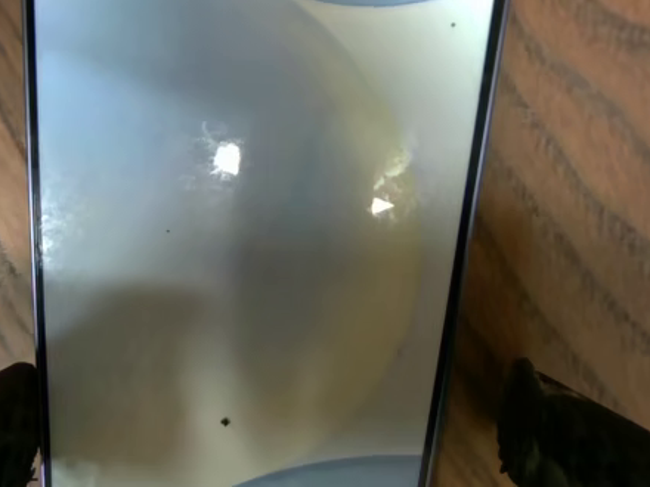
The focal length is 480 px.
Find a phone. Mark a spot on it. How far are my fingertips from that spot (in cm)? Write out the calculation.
Where the fingertips would meet: pixel (275, 392), depth ≈ 9.5 cm
Phone: pixel (251, 222), depth ≈ 8.7 cm
Forward = object depth - fingertip depth = 8.7 - 9.5 = -0.8 cm
Right of the fingertips ≈ -0.4 cm
Down from the fingertips ≈ -3.4 cm
Straight-line distance = √(forward² + right² + down²) = √((-0.8)² + (-0.4)² + (-3.4)²) = 3.5 cm
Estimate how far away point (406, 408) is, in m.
0.10
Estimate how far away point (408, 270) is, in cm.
9.0
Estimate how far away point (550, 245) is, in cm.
9.0
